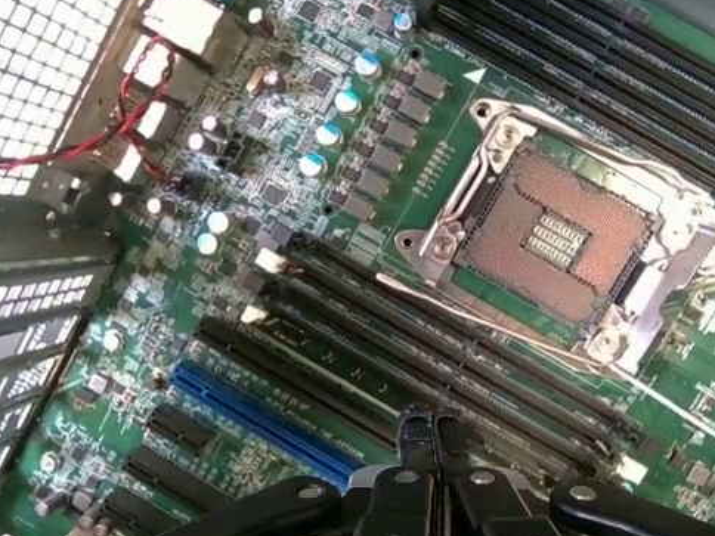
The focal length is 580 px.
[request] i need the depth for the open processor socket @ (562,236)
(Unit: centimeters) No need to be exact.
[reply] ~21 cm
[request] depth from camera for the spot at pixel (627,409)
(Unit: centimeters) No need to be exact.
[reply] ~21 cm
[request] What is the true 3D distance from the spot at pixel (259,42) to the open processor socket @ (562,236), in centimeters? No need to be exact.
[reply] ~14 cm
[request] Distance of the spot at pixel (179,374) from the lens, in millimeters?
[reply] ~224 mm
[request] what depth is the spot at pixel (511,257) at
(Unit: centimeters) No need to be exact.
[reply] ~21 cm
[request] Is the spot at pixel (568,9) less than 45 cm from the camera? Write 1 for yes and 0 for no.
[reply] 1
